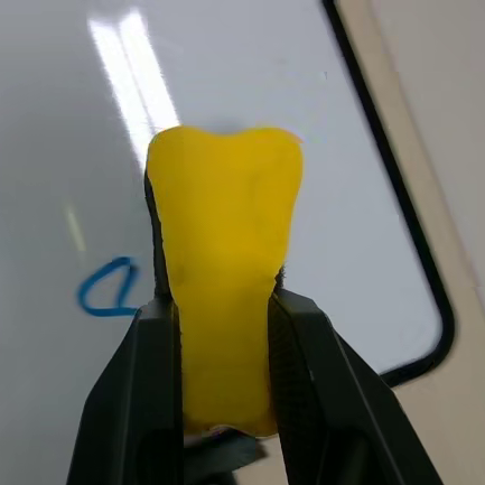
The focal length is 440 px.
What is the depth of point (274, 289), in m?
0.093
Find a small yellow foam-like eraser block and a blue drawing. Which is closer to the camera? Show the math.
Small yellow foam-like eraser block: at (220, 302), depth ≈ 9.1 cm
Blue drawing: at (106, 287), depth ≈ 12.4 cm
Comparison: 9.1 < 12.4
Closer to the camera: small yellow foam-like eraser block
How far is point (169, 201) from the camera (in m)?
0.095
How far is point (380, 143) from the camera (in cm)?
13.5
